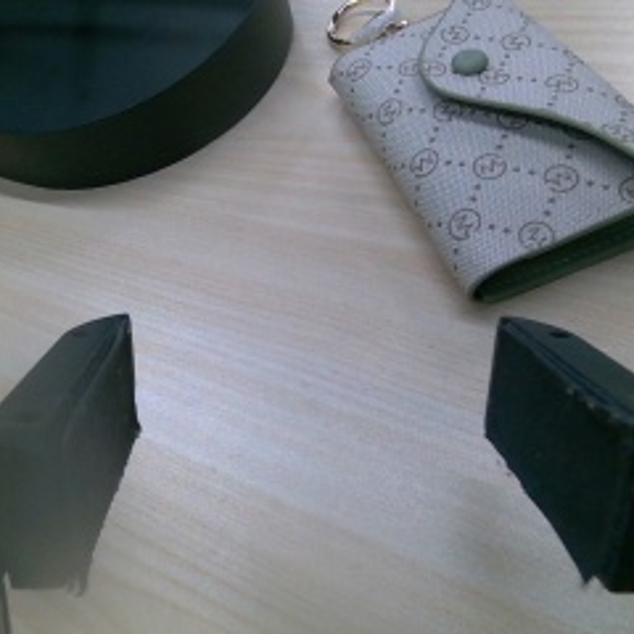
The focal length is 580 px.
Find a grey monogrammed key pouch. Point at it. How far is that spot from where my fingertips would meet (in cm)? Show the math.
Where the fingertips would meet: pixel (305, 360), depth ~ 11.2 cm
Grey monogrammed key pouch: pixel (542, 178), depth ~ 14.7 cm
Forward = object depth - fingertip depth = 14.7 - 11.2 = 3.5 cm
Right of the fingertips ~ 6.4 cm
Down from the fingertips ~ -4.4 cm
Total distance = sqrt(forward**2 + right**2 + down**2) = sqrt(3.5**2 + 6.4**2 + (-4.4)**2) = 8.5 cm
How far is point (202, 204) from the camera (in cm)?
20.1
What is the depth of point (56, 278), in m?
0.20
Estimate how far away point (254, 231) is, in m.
0.19
